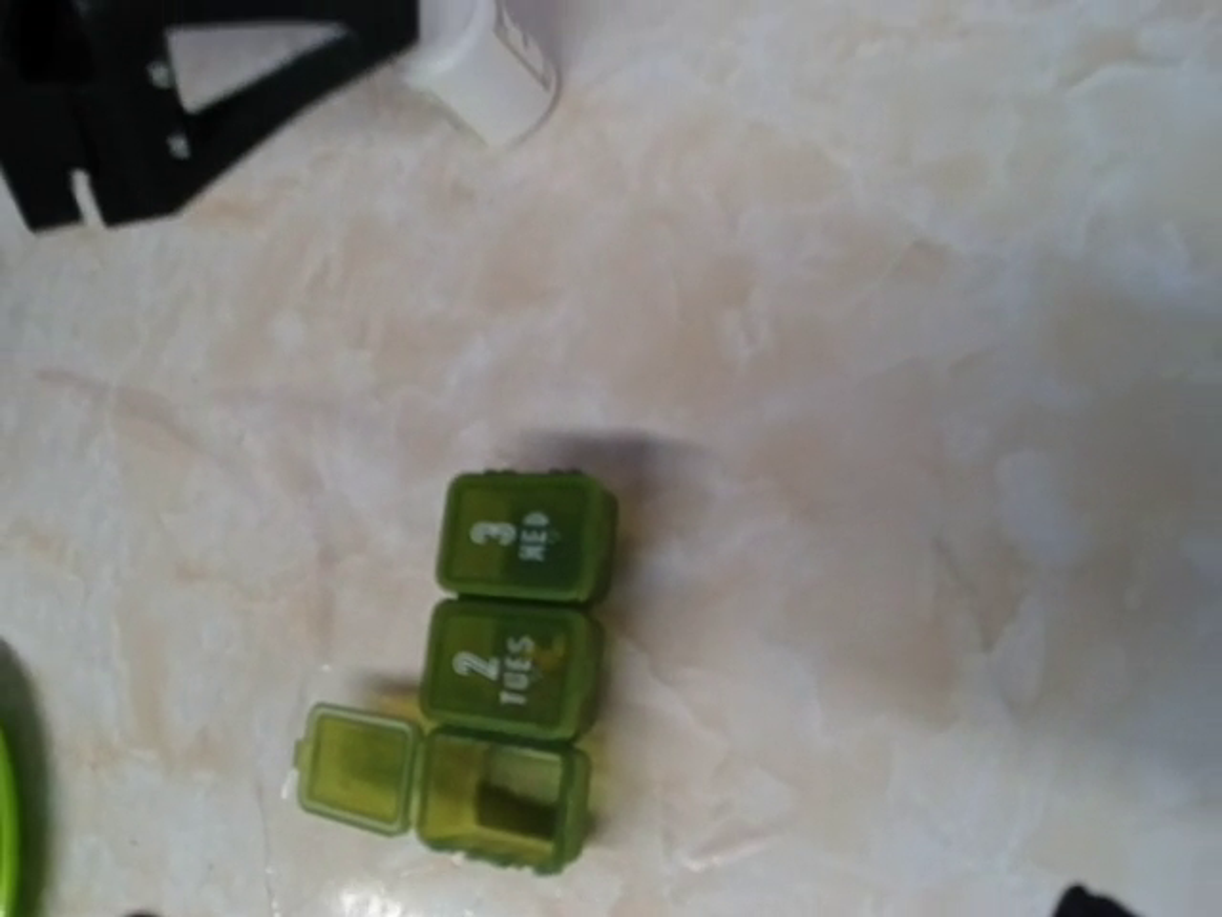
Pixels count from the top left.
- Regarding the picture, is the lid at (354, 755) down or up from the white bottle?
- down
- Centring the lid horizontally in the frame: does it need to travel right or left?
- right
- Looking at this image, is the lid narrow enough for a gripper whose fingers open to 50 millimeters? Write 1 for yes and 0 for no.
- 1
